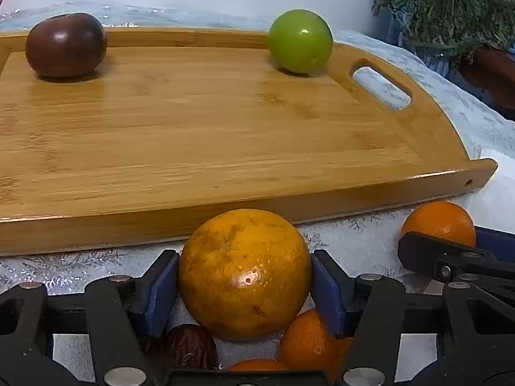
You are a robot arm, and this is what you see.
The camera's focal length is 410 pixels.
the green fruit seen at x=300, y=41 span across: 5.9 cm
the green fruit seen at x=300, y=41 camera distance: 34.0 cm
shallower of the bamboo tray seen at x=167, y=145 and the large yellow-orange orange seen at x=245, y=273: The large yellow-orange orange
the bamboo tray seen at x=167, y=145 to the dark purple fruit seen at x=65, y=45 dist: 11.7 cm
